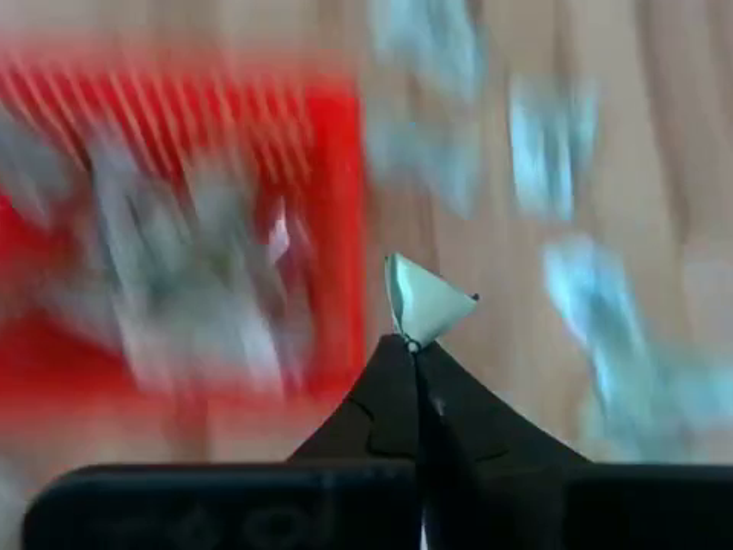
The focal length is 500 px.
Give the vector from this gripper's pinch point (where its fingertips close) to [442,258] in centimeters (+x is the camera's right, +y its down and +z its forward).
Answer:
(2.3, -2.7, 11.1)

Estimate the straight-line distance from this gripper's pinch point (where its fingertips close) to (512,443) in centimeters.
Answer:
4.8

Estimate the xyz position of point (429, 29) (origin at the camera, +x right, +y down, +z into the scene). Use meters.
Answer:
(0.030, -0.118, 0.238)

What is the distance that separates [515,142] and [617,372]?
11.5 centimetres

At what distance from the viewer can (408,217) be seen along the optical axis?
0.727 ft

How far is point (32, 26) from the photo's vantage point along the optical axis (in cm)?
21.5

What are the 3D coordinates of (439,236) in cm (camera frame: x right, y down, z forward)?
(3.2, -1.7, 22.2)

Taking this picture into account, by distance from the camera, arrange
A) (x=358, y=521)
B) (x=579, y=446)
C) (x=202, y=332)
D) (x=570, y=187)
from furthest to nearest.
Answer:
(x=570, y=187), (x=579, y=446), (x=202, y=332), (x=358, y=521)

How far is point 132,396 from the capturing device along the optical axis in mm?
162

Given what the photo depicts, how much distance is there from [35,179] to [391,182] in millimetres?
141

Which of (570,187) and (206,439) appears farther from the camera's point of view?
(570,187)

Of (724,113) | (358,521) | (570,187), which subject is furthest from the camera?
(724,113)

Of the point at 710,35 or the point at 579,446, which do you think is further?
the point at 710,35

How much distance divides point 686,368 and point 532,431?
0.658ft

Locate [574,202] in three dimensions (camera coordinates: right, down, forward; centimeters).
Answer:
(10.0, -3.5, 23.6)

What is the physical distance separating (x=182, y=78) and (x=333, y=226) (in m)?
0.072

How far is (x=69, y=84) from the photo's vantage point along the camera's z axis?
0.168m

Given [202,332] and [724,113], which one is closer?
[202,332]

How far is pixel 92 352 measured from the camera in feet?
0.609

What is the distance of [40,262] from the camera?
18.7 centimetres

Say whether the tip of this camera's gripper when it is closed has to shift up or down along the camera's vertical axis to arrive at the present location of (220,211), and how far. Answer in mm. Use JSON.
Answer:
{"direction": "up", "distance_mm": 45}

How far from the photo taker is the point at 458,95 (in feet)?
0.784

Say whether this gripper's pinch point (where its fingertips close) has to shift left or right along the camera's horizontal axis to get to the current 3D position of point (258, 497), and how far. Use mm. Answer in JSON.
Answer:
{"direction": "left", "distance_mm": 19}

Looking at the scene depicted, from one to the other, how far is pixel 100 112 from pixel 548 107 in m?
0.198

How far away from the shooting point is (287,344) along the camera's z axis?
189mm

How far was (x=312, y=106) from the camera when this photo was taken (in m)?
0.180

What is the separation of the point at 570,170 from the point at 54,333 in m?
0.233
